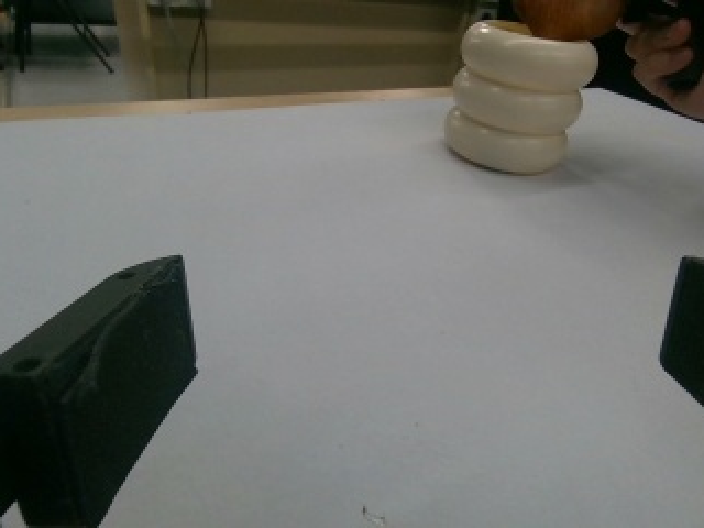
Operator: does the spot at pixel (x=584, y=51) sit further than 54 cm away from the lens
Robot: No.
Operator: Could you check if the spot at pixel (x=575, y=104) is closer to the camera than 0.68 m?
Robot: Yes.
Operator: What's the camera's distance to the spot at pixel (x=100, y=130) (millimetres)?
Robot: About 358 mm.
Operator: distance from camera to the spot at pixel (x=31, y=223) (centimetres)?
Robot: About 25.0 cm.
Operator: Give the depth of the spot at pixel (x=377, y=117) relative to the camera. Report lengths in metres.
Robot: About 0.457 m.
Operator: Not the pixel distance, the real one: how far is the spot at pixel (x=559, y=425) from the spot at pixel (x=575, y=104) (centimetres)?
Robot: About 26.9 cm.
